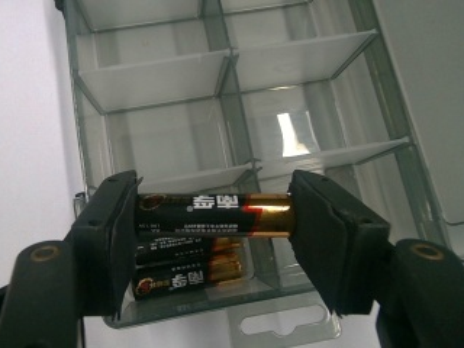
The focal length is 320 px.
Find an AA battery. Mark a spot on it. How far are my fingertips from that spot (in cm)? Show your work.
Where the fingertips would meet: at (211, 192), depth ~ 11.2 cm
AA battery: at (173, 215), depth ~ 8.9 cm
Forward = object depth - fingertip depth = 8.9 - 11.2 = -2.3 cm
Right of the fingertips ~ -1.3 cm
Down from the fingertips ~ 0.5 cm
Distance = sqrt(forward**2 + right**2 + down**2) = sqrt((-2.3)**2 + (-1.3)**2 + 0.5**2) = 2.7 cm
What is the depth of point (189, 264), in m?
0.139
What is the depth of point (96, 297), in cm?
7.0
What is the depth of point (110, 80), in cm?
13.5
